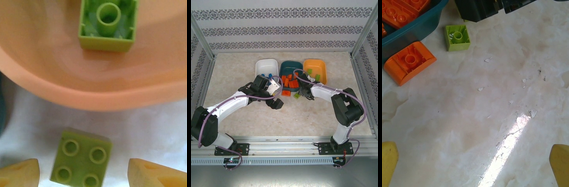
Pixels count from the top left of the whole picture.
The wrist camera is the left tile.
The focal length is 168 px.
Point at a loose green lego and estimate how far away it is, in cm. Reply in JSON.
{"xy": [81, 160], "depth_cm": 10.0}
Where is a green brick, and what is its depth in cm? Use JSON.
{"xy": [108, 25], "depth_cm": 9.5}
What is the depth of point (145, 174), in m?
0.071
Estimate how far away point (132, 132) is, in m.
0.117
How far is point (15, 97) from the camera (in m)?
0.122
